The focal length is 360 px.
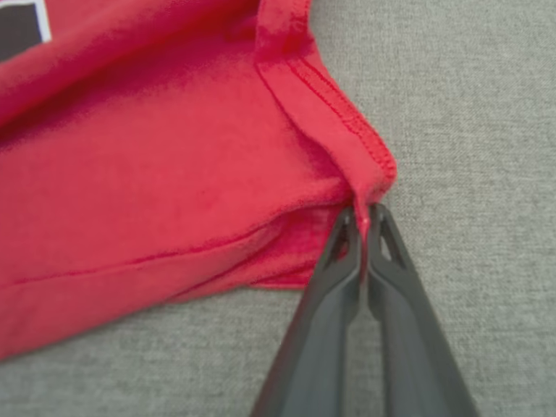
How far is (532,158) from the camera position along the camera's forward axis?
0.350 feet

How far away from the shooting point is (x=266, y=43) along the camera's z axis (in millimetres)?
133

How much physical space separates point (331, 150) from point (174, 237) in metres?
0.051

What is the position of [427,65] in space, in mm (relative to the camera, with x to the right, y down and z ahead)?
(60, -58, 134)

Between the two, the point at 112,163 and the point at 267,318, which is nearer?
the point at 267,318

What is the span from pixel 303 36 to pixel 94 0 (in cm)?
8.0

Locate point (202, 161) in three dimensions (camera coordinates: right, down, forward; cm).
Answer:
(-2.3, -1.5, 11.9)

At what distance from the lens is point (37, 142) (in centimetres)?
12.8

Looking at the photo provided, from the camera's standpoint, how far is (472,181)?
10.6 centimetres

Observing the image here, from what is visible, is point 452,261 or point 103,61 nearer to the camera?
point 452,261

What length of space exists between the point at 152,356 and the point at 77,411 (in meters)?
0.020

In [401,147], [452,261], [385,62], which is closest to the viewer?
[452,261]

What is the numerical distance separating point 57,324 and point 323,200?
0.076m

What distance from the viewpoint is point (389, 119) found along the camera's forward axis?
0.403 feet

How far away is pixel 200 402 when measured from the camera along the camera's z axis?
0.093 metres

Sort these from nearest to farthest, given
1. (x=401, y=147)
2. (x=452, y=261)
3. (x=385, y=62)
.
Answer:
1. (x=452, y=261)
2. (x=401, y=147)
3. (x=385, y=62)

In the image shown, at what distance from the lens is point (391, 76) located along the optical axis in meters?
0.133

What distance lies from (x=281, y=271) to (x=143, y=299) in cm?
3.6

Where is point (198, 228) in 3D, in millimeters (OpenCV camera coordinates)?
(-22, 6, 108)

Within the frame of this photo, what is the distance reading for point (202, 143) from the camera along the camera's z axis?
123 mm

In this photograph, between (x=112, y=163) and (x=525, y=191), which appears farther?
(x=112, y=163)

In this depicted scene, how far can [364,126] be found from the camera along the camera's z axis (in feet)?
0.368
